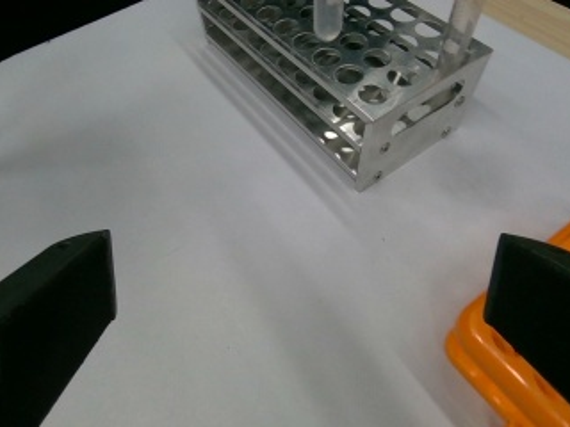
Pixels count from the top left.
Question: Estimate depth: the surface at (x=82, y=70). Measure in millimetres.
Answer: ~394 mm

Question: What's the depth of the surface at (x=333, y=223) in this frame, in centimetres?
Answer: ~28.1 cm

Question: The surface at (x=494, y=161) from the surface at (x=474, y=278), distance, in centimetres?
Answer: ~10.1 cm

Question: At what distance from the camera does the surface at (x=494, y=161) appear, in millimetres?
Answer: ~301 mm

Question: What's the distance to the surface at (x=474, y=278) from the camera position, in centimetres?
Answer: ~25.4 cm

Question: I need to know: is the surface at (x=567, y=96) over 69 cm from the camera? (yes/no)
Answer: no

